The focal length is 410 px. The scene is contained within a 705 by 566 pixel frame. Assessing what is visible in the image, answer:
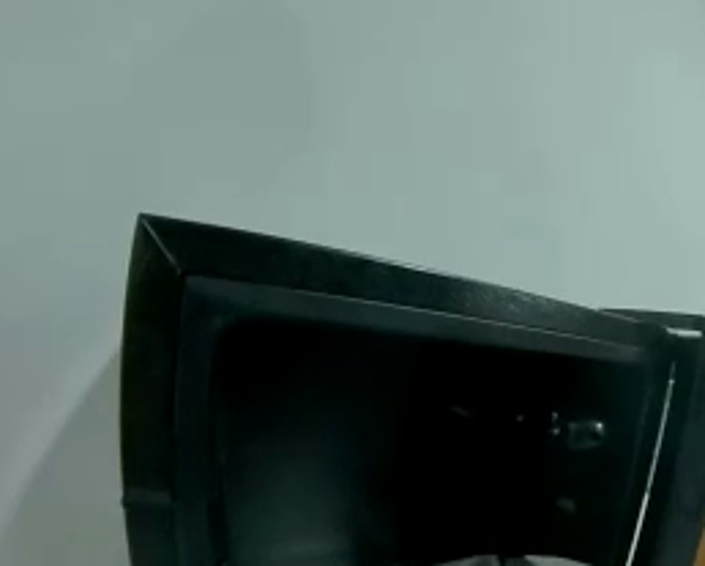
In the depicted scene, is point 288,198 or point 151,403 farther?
point 288,198

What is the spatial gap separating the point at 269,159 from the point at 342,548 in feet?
1.701

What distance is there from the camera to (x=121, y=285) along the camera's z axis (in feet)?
1.731

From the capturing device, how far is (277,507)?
1.564 feet

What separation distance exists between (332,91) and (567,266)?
1.634 ft

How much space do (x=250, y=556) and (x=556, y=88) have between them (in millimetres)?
894

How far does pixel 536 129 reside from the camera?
0.682m

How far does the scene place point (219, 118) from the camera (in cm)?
55.1

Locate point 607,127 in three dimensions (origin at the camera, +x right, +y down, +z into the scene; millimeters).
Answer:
(493, -347, 733)

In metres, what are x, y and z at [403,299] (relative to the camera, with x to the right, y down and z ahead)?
(0.023, 0.007, 0.195)

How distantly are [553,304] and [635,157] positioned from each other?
782 mm

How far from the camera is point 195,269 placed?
16.9cm

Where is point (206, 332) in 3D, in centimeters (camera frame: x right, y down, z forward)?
(-5.8, 1.8, 16.9)

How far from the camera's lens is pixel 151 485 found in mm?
159

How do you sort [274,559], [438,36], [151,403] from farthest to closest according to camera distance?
[438,36] → [274,559] → [151,403]

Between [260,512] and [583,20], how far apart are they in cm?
102.8

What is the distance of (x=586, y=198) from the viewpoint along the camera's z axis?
2.353 ft

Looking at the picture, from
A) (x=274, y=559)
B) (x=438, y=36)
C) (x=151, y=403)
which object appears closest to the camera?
(x=151, y=403)

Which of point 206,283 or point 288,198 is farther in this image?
point 288,198

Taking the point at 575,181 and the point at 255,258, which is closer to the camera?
the point at 255,258

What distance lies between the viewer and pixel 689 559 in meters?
0.216

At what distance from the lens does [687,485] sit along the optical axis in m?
0.227

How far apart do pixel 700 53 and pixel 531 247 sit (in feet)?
2.923
